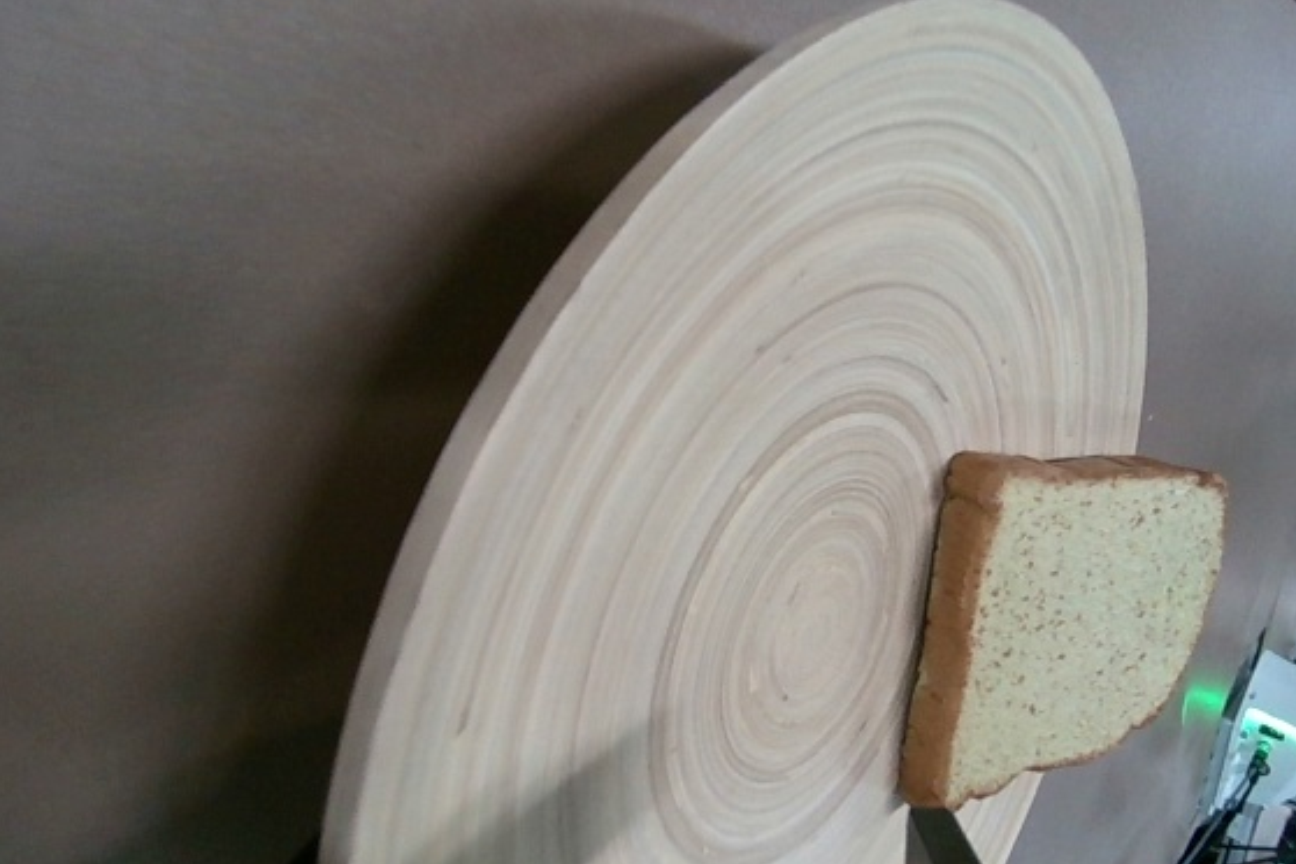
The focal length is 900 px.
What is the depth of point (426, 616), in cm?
11.0
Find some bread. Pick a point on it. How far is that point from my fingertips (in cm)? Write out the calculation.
Where the fingertips would meet: at (652, 828), depth ≈ 16.4 cm
Bread: at (1076, 565), depth ≈ 28.6 cm
Ahead = object depth − fingertip depth = 28.6 − 16.4 = 12.2 cm
Right of the fingertips ≈ 12.7 cm
Down from the fingertips ≈ -3.8 cm
Straight-line distance = √(ahead² + right² + down²) = √(12.2² + 12.7² + (-3.8)²) = 18.0 cm
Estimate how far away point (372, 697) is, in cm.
10.7
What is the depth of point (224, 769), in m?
0.14
